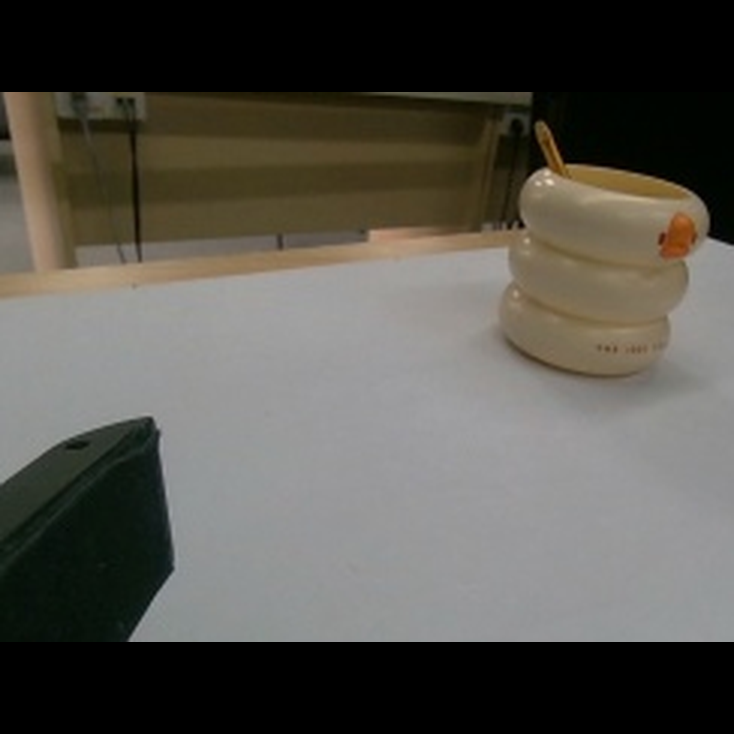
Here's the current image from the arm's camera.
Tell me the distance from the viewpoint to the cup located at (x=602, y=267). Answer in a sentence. Measured from the camera, the cup located at (x=602, y=267) is 0.339 metres away.
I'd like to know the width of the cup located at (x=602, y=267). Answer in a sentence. The breadth of the cup located at (x=602, y=267) is about 0.096 metres.
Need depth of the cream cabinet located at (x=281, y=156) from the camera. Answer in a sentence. Measured from the camera, the cream cabinet located at (x=281, y=156) is 1.587 metres away.
